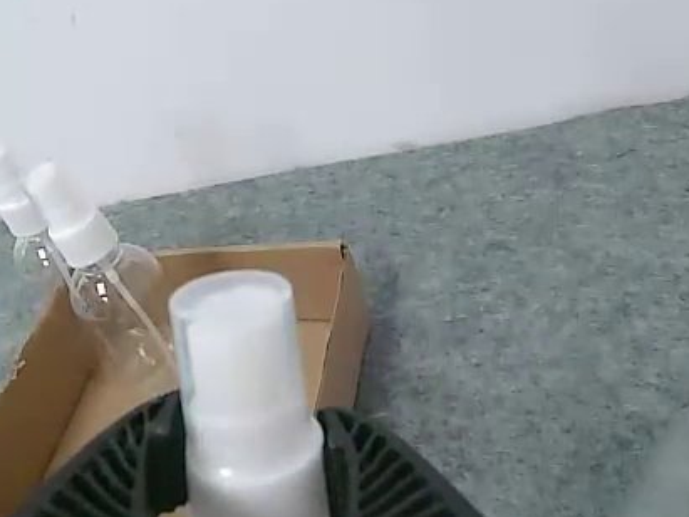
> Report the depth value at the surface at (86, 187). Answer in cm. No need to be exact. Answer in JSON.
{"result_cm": 66}
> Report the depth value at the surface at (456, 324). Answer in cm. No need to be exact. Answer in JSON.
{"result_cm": 45}
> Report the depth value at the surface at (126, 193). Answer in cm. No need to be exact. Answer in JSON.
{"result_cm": 66}
